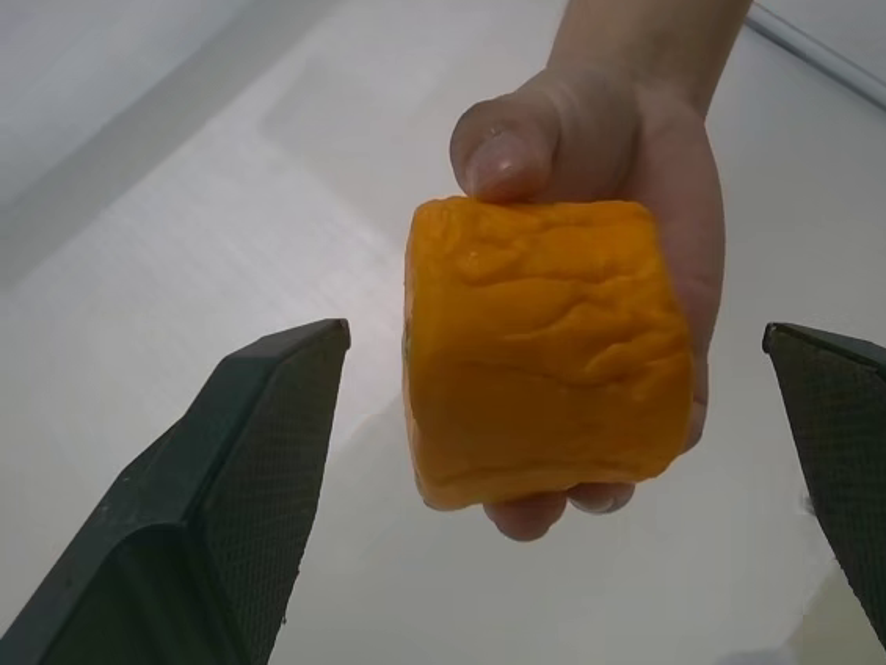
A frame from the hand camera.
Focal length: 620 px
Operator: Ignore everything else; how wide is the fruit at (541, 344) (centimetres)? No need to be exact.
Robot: 5 centimetres.
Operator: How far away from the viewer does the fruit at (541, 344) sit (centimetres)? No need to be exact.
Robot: 10 centimetres.
